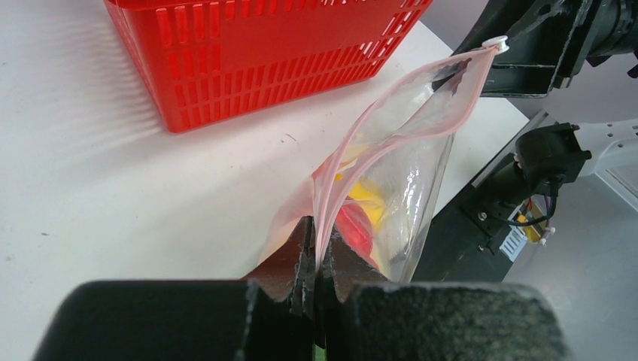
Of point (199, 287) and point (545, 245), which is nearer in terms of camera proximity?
point (199, 287)

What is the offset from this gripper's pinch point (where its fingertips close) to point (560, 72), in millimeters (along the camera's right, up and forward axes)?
(189, 107, 105)

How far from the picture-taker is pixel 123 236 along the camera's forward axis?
0.372 meters

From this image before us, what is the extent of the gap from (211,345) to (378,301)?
0.053 ft

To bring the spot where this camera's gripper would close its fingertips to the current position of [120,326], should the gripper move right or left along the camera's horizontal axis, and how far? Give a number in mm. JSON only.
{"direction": "left", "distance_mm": 18}

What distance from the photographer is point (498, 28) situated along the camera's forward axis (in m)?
0.259

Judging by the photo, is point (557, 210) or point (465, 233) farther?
point (557, 210)

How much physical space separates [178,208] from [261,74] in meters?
0.199

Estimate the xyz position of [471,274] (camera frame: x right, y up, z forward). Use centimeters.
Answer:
(22.0, -13.3, 48.1)

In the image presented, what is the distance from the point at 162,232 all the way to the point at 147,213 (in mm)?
31

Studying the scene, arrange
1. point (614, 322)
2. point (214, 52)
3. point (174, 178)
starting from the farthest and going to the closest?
point (614, 322), point (174, 178), point (214, 52)

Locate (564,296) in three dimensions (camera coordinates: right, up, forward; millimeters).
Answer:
(378, -175, 504)

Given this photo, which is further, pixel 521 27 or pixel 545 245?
pixel 545 245

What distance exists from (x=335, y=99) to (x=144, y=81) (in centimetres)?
29.2

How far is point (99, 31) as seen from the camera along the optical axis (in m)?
0.498

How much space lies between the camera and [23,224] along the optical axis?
0.351 metres

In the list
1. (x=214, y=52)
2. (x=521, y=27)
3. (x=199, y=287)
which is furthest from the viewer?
(x=214, y=52)

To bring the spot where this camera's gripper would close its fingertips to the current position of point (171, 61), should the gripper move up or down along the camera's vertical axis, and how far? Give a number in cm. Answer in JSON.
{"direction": "up", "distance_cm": 14.0}

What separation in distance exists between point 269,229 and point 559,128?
436 mm

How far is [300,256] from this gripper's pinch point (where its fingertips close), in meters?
0.055

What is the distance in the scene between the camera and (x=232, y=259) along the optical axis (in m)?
0.392

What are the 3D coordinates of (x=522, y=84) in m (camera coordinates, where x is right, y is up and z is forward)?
(0.162, 0.081, 0.262)

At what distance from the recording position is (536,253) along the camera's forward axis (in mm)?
530

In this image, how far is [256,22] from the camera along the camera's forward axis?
0.332 meters

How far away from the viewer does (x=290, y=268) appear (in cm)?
8.6

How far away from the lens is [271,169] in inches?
18.25

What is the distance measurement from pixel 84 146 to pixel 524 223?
0.655m
